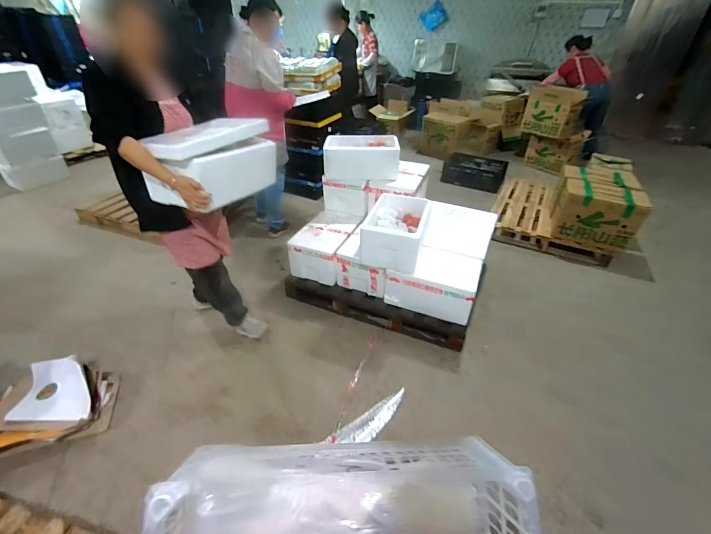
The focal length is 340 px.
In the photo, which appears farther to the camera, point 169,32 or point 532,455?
point 169,32

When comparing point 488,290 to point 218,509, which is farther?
point 488,290

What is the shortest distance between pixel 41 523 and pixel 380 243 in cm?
167.5

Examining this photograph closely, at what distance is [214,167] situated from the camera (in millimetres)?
1286

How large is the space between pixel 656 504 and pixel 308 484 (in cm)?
166.4

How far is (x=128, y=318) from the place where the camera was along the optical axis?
1973mm

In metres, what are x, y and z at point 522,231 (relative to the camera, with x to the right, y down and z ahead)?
(1.247, -0.264, 2.538)

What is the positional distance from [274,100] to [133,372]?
5.666 ft

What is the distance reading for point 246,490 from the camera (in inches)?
12.63

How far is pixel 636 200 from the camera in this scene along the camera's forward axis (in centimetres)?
210.9

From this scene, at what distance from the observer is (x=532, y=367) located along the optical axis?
5.356ft

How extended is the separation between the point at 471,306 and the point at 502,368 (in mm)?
348

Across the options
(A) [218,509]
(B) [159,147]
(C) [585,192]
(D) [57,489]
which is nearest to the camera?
(A) [218,509]

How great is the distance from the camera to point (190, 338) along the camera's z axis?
189.8 cm

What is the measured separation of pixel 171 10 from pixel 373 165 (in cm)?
161.9

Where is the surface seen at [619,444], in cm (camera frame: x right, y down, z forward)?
(104.2, 70.1, 134.1)

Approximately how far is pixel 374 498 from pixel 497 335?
1.681 m

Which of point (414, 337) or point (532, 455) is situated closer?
point (532, 455)

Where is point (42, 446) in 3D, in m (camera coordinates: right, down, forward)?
(-1.283, 0.735, 1.392)

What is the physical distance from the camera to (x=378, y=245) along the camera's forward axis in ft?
5.757

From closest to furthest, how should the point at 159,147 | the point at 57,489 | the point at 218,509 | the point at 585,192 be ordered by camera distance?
the point at 218,509, the point at 159,147, the point at 57,489, the point at 585,192

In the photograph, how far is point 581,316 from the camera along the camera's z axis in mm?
1851

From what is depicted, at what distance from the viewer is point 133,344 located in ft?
6.076
